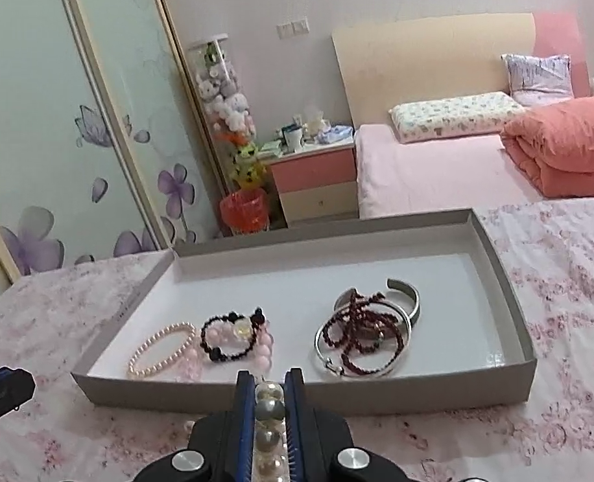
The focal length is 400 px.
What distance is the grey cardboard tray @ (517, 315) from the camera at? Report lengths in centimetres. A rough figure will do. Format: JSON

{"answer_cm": 22}

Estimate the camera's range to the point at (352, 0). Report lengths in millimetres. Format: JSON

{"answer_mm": 1922}

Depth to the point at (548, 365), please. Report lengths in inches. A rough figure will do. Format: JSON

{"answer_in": 8}

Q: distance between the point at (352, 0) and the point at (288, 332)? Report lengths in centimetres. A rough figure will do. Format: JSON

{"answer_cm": 217}

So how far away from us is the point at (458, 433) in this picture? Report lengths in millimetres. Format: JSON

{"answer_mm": 192}

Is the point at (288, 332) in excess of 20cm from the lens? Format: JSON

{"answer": true}

